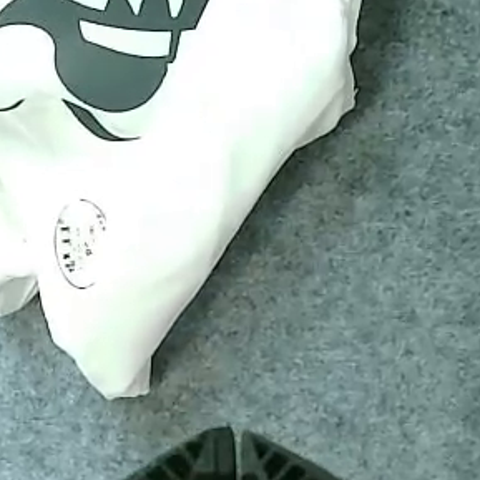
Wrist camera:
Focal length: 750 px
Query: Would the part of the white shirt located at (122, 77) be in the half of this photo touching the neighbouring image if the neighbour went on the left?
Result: Yes.
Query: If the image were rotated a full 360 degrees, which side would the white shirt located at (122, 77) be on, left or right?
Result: Left.
